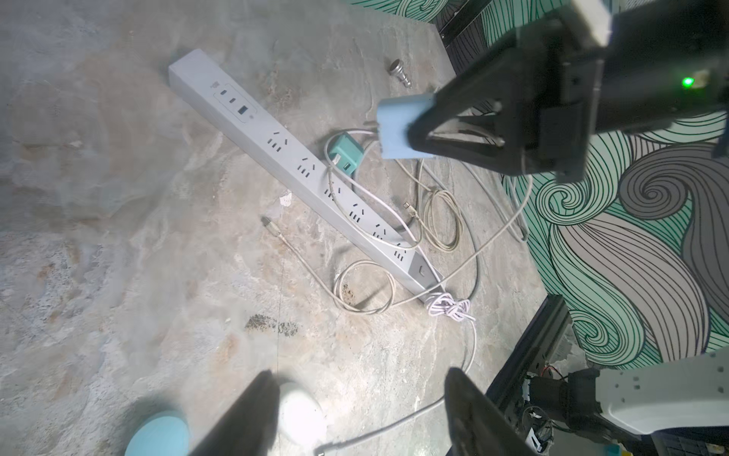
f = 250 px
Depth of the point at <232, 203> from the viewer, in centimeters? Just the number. 29.3
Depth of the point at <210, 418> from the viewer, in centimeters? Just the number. 24.0
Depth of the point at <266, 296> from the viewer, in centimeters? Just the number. 29.0
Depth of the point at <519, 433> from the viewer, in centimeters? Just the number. 43.9
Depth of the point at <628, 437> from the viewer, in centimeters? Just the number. 35.4
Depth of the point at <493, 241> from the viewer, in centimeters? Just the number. 55.8
